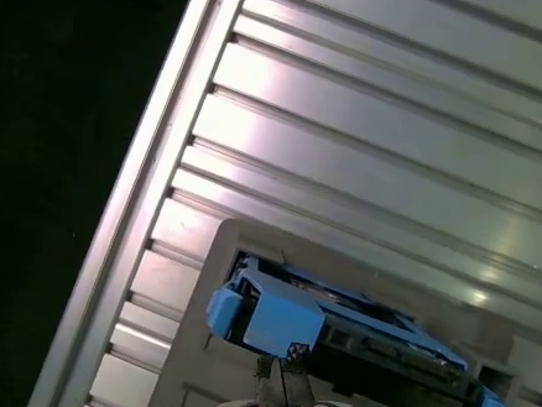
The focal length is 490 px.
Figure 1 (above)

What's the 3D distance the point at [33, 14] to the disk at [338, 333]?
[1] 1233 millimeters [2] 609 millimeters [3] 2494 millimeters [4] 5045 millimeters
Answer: [1]
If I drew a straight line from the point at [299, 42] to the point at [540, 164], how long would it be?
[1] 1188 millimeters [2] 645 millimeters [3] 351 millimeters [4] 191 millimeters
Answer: [4]
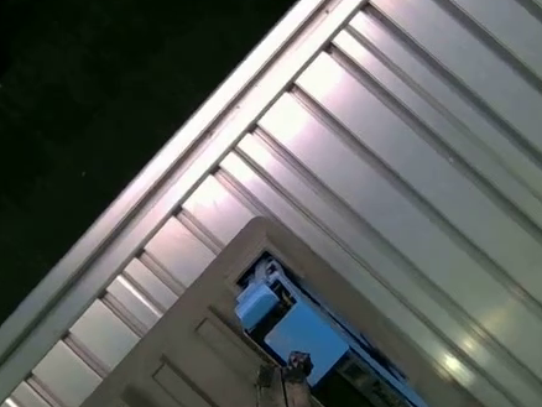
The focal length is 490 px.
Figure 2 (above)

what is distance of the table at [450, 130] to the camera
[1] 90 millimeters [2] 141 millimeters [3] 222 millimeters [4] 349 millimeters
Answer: [4]
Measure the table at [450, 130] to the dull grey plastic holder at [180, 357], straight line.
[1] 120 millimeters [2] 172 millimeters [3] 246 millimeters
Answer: [3]
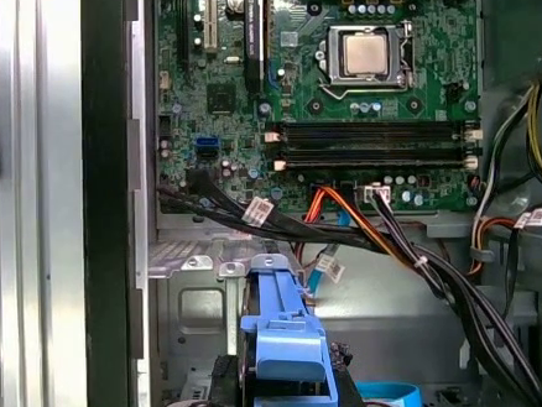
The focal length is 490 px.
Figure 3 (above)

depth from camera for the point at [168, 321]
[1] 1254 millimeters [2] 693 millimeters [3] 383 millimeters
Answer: [3]
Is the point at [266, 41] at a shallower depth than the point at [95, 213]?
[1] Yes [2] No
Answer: [2]
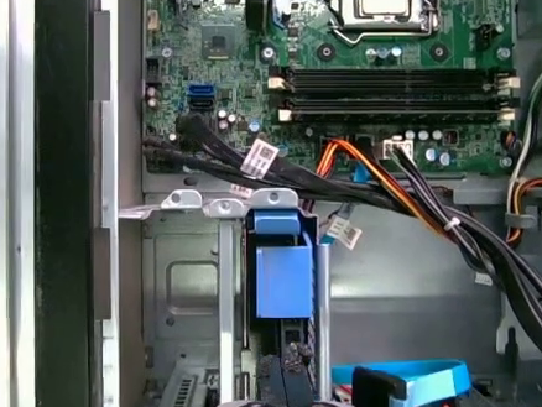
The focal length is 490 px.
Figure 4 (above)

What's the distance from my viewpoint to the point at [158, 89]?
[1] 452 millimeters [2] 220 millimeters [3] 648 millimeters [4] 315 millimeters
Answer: [4]
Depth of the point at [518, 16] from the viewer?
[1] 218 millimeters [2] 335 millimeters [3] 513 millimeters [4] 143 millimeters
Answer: [2]
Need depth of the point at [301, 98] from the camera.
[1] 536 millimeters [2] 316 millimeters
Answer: [2]
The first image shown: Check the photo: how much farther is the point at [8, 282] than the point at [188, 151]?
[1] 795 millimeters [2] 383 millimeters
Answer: [1]
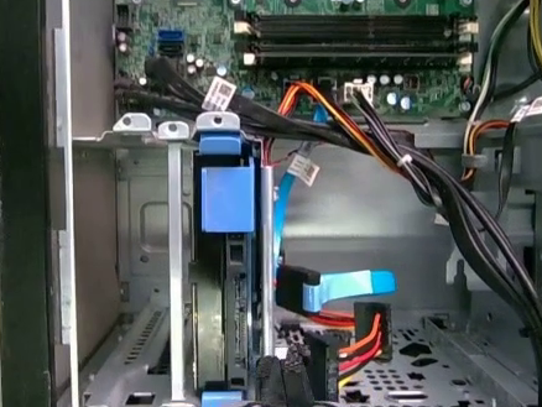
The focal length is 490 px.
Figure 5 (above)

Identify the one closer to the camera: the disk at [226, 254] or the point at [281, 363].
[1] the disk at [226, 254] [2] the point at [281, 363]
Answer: [2]
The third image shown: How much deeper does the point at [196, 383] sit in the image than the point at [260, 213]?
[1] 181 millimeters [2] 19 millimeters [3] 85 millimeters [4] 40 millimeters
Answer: [3]
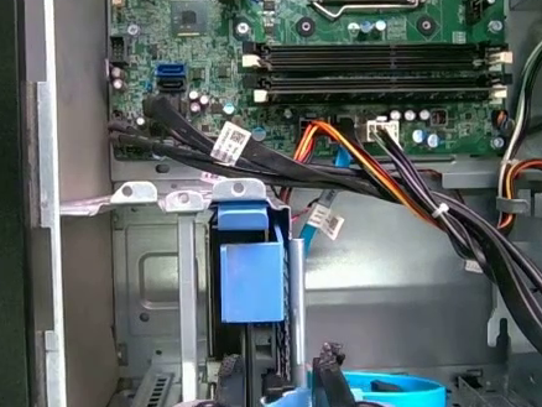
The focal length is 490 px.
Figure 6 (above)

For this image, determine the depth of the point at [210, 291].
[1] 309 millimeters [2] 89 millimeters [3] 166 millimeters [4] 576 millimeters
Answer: [3]
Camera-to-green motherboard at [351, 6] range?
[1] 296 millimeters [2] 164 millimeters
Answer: [1]
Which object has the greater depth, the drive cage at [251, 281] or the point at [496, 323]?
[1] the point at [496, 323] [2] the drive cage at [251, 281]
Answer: [1]
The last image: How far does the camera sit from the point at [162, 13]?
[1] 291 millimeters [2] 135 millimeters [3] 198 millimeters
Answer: [1]
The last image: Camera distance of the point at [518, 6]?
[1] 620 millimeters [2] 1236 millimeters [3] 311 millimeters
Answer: [3]
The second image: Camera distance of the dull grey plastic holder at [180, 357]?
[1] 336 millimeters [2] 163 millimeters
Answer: [1]
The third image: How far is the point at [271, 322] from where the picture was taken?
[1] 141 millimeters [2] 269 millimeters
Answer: [1]
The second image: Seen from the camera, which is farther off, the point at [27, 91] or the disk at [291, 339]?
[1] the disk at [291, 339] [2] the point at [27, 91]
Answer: [2]
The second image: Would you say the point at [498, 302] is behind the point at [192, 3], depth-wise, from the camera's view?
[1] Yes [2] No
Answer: [2]
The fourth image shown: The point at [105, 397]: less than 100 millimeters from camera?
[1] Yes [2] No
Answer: [2]
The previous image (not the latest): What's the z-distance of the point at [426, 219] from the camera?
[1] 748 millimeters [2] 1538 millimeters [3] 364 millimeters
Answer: [3]
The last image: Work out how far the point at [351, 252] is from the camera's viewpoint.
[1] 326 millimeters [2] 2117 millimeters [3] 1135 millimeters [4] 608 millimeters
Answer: [1]
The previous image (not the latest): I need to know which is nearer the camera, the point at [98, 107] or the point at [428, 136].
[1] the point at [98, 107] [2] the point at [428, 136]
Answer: [1]
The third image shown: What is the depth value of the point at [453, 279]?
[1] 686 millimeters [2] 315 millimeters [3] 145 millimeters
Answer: [2]
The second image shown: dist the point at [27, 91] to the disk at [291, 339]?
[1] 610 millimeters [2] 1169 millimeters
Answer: [2]
